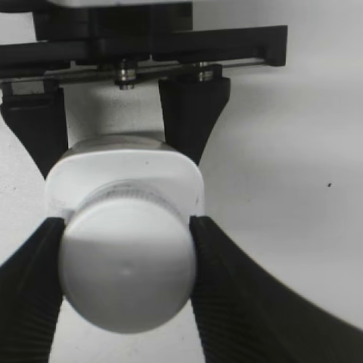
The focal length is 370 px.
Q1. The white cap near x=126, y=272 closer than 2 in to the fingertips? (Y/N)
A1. Y

